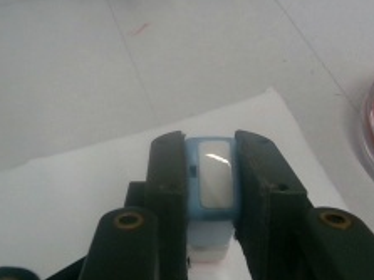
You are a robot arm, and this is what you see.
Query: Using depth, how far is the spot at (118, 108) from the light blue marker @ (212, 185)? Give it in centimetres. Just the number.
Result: 8.8
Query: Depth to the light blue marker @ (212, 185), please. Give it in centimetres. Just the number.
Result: 9.1
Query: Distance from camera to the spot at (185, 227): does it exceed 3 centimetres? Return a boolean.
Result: True
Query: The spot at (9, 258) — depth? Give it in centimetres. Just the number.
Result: 12.9
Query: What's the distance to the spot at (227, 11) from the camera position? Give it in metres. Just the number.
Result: 0.203
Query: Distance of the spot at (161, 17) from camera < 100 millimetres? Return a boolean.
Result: False
